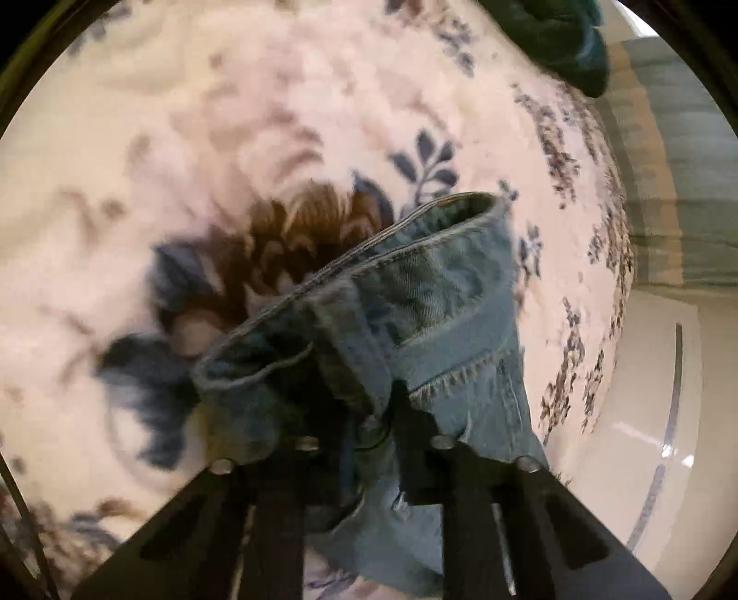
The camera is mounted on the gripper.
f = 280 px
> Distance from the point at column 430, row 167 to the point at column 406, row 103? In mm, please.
They're about 58 mm apart.
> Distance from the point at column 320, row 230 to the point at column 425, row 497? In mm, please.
They're about 134 mm apart.
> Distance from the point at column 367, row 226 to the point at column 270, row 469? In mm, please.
They're about 141 mm apart.
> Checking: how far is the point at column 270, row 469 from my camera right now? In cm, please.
About 6.5 cm from the camera.
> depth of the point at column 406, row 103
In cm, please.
Around 17.7 cm.
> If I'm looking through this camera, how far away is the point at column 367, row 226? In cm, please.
Somewhere near 16.6 cm.
